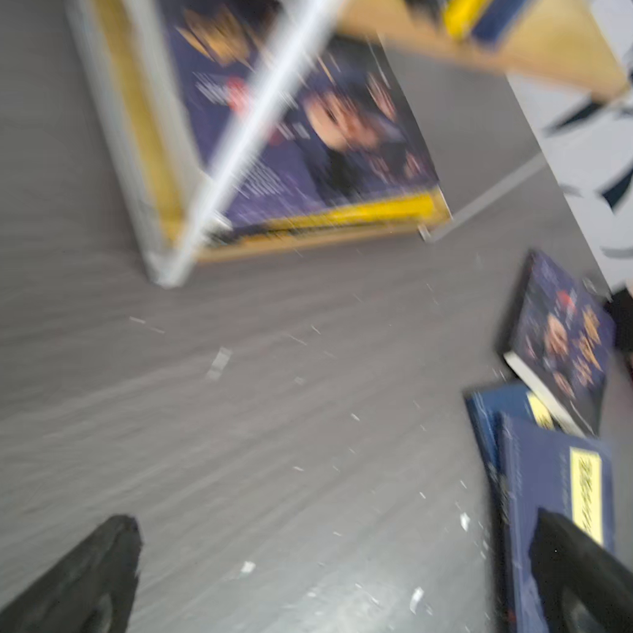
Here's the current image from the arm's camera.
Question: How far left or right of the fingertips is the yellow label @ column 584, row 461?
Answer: 258mm right

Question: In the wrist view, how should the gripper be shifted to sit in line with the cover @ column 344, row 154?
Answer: 11mm right, 48mm up

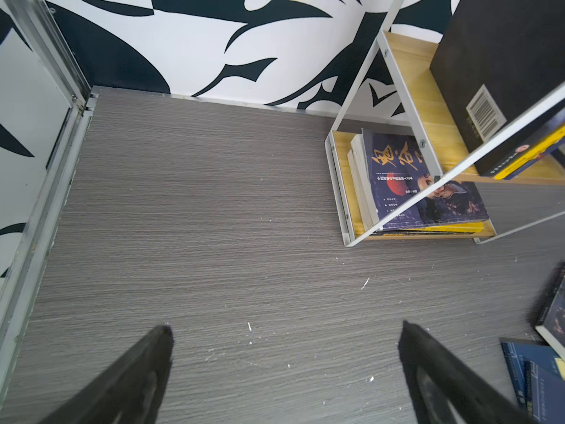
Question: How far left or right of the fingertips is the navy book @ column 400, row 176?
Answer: 181mm right

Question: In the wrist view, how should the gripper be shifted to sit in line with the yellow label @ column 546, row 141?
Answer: 204mm right, 46mm up

